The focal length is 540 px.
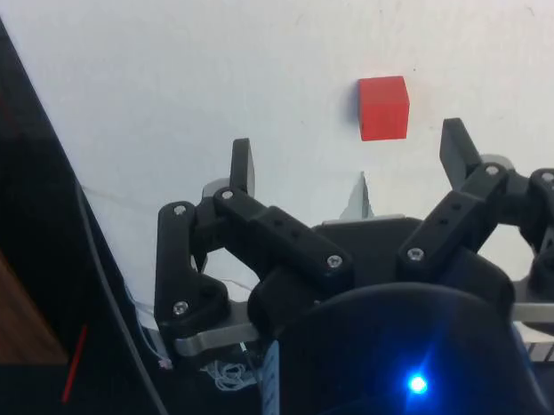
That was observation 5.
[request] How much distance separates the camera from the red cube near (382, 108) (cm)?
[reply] 56.3 cm.
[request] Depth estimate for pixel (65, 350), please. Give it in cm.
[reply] 125.5 cm.
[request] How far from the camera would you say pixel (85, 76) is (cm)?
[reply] 61.1 cm.
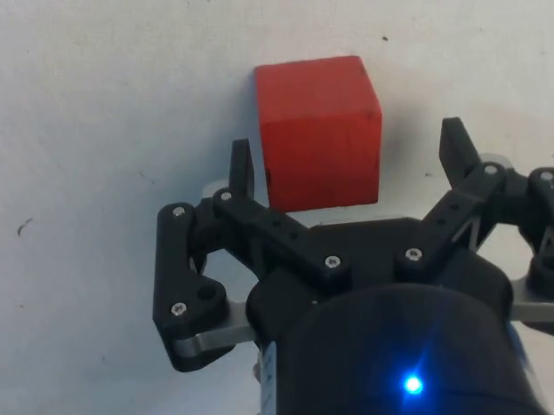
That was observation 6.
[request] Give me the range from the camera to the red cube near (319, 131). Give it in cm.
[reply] 21.1 cm.
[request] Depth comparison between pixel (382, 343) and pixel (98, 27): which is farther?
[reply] Pixel (98, 27).
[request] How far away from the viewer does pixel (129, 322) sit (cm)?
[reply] 35.3 cm.
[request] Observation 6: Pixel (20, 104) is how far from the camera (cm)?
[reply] 25.5 cm.
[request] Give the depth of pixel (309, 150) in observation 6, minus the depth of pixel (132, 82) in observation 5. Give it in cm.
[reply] -39.8 cm.
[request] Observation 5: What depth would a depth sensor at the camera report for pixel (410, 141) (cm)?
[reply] 65.3 cm.
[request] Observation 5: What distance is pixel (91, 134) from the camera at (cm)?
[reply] 66.9 cm.
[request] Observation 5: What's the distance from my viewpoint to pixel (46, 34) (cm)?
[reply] 57.7 cm.
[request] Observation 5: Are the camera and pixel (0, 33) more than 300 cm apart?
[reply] No.
